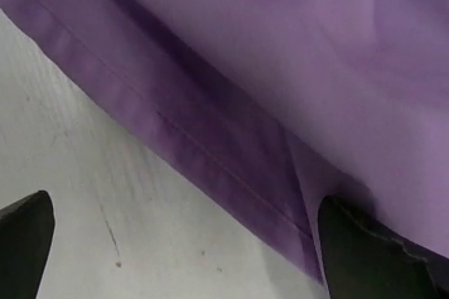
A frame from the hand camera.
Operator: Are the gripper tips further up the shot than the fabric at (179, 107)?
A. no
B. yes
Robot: A
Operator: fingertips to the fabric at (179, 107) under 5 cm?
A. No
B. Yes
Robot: B
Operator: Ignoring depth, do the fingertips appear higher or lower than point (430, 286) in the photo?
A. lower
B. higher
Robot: B
